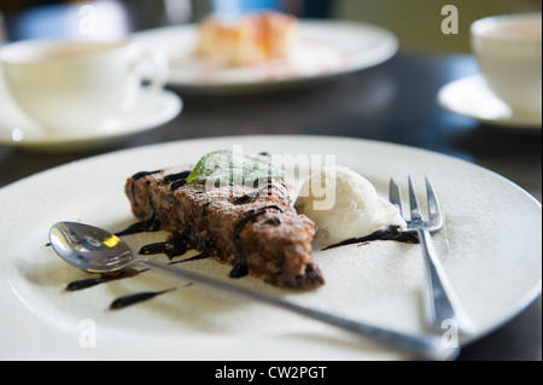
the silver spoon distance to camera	15 in
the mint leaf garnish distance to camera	16 in
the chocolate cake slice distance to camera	15 in
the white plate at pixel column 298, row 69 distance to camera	26 in
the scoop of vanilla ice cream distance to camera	16 in
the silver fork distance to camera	13 in
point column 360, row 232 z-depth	16 in
